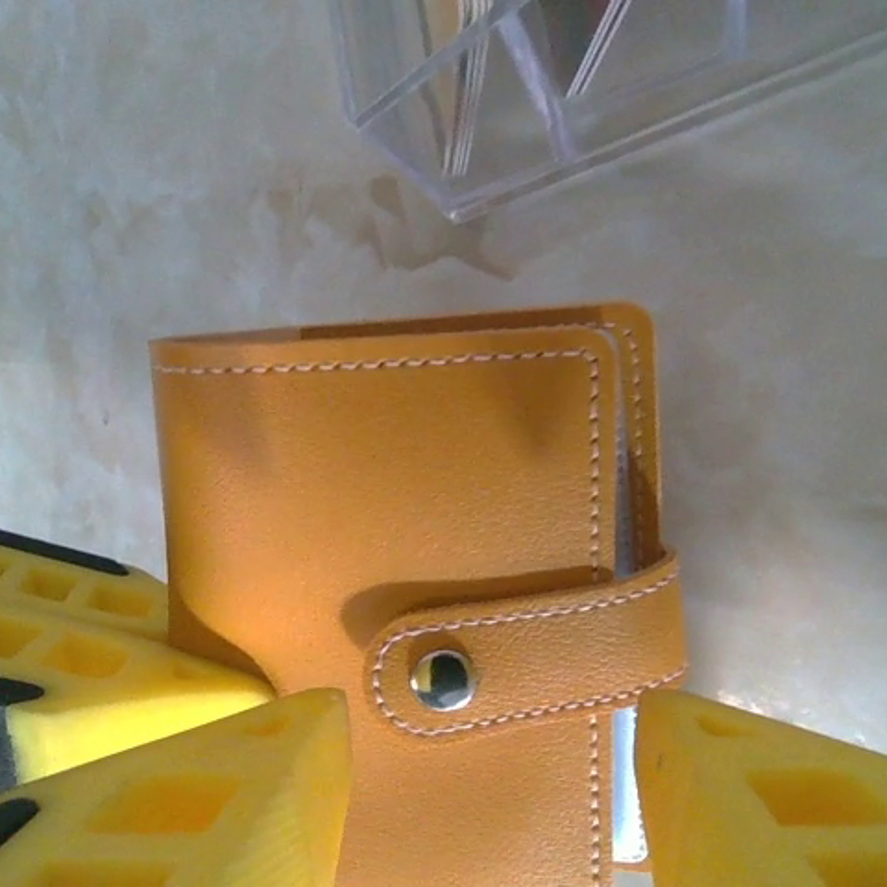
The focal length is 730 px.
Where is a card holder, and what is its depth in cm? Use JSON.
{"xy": [413, 503], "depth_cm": 10.7}
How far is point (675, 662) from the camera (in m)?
0.11
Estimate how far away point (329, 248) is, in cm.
17.9
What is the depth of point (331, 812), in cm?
8.5
